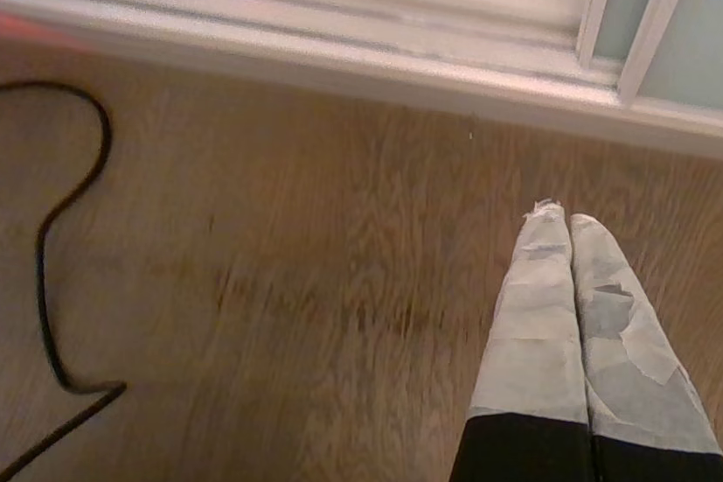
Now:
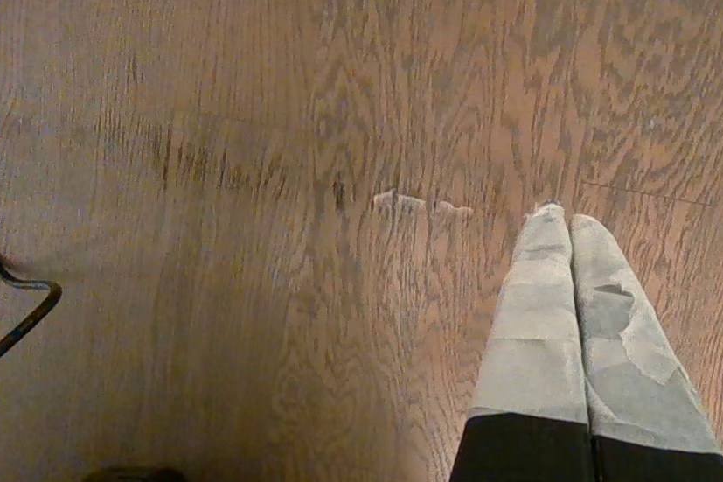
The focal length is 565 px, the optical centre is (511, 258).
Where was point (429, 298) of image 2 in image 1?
[432, 406]
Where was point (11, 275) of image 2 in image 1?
[72, 385]
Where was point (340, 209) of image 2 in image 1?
[361, 330]
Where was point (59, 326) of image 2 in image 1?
[100, 434]
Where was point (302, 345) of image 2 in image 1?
[317, 451]
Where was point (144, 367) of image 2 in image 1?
[170, 474]
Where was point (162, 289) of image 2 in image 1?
[200, 399]
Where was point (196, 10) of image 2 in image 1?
[265, 181]
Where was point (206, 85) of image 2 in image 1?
[265, 233]
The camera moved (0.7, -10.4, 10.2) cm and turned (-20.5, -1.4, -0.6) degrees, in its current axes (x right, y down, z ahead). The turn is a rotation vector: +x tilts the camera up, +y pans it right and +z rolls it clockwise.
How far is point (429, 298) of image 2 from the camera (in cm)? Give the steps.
Match in image 1: (432, 406)
Lens distortion: small
With the camera's turn undone = (432, 406) rotated by (20.5, 1.4, 0.6) degrees = (448, 200)
Disparity in y = 200 − 298 = -98 px
Pixels from centre = 200 − 258 = -58 px
Depth = (focal length × move down − pixels from centre × move ahead) ÷ disparity = (565 × (-10.4) − (-58) × 10.2) ÷ (-98) = (-5876 − (-591.6)) ÷ (-98) = -5284.4 ÷ (-98) = 53.9 cm
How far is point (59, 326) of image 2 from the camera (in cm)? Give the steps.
Match in image 1: (100, 434)
Lens distortion: small
With the camera's turn undone = (100, 434) rotated by (20.5, 1.4, 0.6) degrees = (137, 221)
Disparity in y = 221 − 326 = -105 px
Pixels from centre = 221 − 258 = -37 px
Depth = (focal length × move down − pixels from centre × move ahead) ÷ disparity = (565 × (-10.4) − (-37) × 10.2) ÷ (-105) = (-5876 − (-377.4)) ÷ (-105) = -5498.6 ÷ (-105) = 52.4 cm
